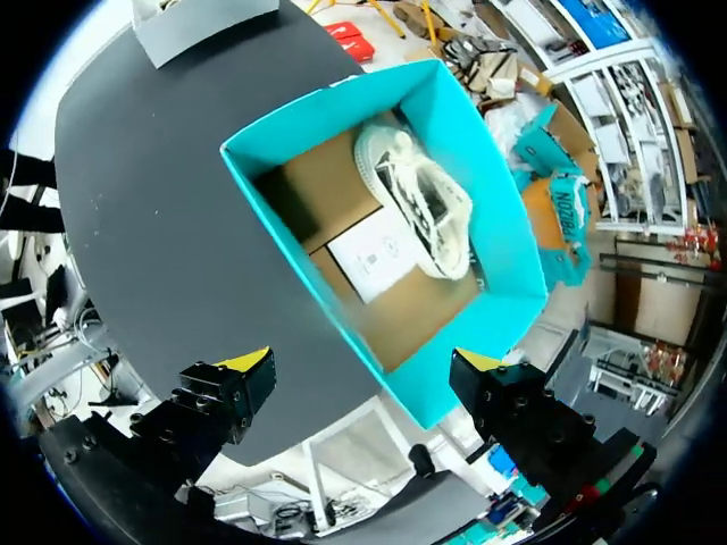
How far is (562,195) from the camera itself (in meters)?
0.82

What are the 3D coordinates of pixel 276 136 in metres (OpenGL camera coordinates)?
(-0.094, 0.141, -0.214)

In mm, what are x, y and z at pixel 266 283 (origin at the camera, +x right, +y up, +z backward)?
(-144, -20, -332)

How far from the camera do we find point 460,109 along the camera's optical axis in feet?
0.82

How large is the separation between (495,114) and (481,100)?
0.19 m

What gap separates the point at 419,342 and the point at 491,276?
17.8 centimetres

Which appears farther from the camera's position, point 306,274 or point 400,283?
point 400,283

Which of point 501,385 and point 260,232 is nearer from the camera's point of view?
point 501,385

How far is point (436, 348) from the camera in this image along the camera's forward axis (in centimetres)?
38.9

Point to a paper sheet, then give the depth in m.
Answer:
(382, 256), 0.377 m

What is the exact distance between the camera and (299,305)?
1.148ft

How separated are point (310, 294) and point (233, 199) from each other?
0.609 ft

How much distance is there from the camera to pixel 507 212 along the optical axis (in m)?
0.30

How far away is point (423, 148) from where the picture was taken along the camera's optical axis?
35.2 centimetres

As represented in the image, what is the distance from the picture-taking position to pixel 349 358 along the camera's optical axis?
0.38 metres

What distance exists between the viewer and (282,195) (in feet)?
1.05

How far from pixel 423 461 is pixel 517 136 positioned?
5.983 feet

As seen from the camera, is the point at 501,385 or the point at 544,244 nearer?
the point at 501,385
